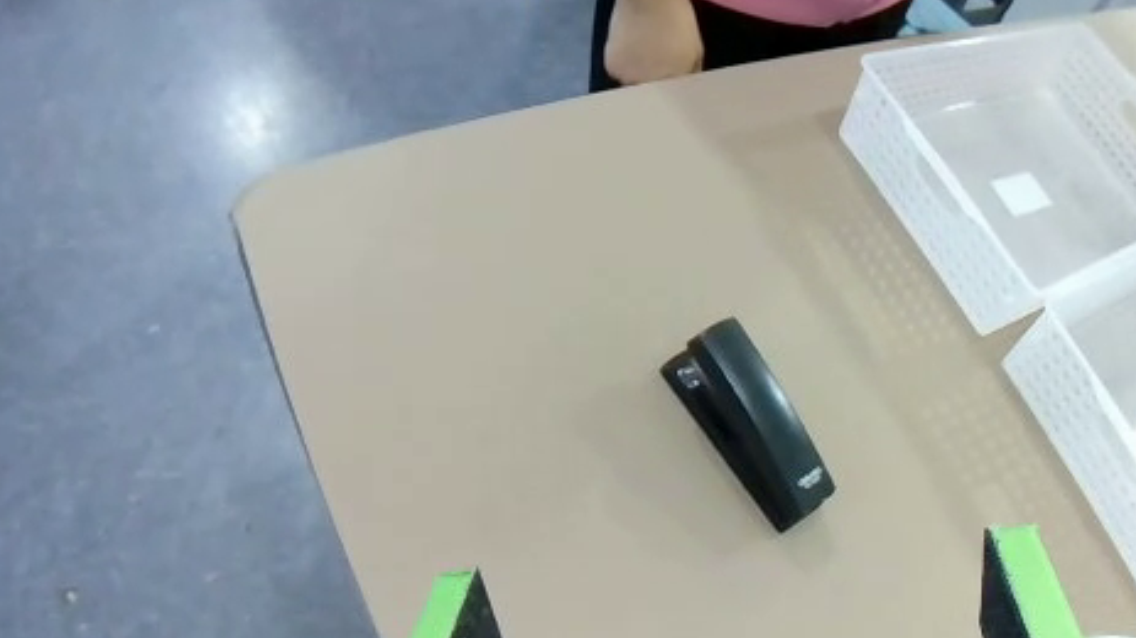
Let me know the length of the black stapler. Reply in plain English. The longest visible dimension of the black stapler is 11.1 cm.
